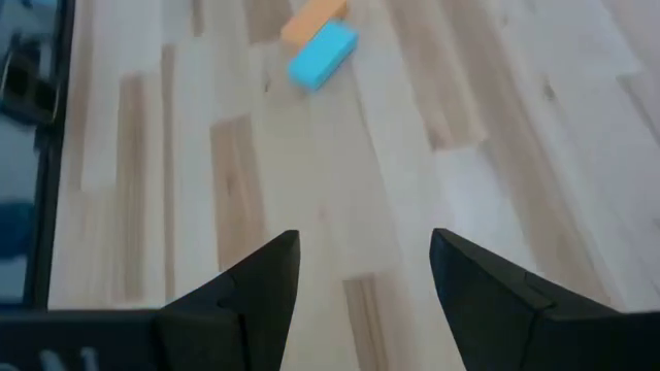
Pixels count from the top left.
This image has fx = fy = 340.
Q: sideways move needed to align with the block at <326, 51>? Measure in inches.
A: 0.7 to the left
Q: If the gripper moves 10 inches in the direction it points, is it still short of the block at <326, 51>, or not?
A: No.
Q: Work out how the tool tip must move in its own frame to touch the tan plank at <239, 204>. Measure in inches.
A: 3.4 to the left; 2.0 down; 5.9 forward
